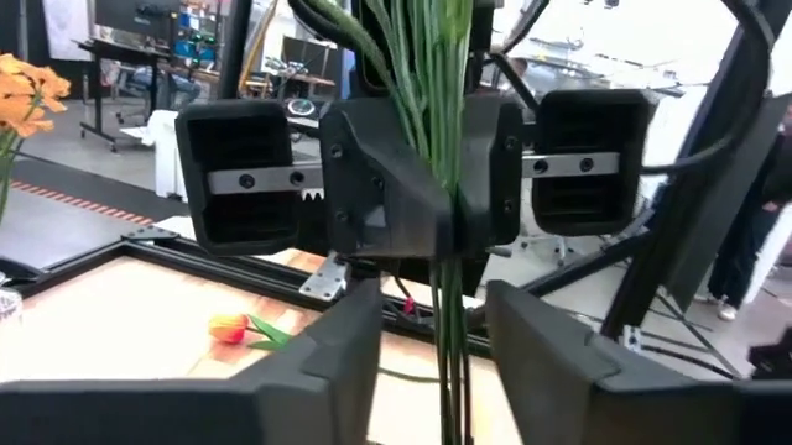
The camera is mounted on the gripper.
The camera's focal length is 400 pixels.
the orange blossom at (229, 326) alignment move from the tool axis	left 211 mm / down 217 mm
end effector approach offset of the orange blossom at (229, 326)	304 mm
